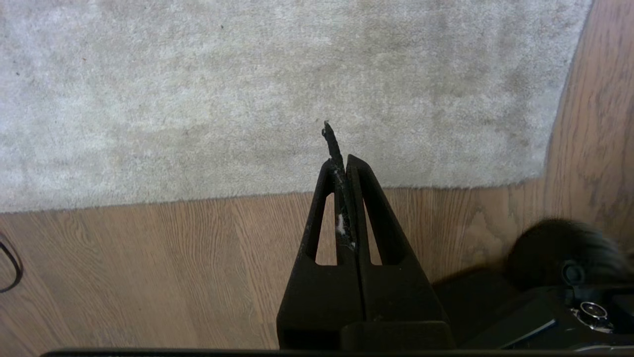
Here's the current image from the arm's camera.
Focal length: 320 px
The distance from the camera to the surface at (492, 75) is 16.1 inches.
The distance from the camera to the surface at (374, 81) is 16.7 inches.
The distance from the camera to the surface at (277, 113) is 17.5 inches.
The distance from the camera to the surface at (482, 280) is 19.8 inches.
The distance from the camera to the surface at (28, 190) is 20.4 inches.
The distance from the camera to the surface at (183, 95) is 17.3 inches.
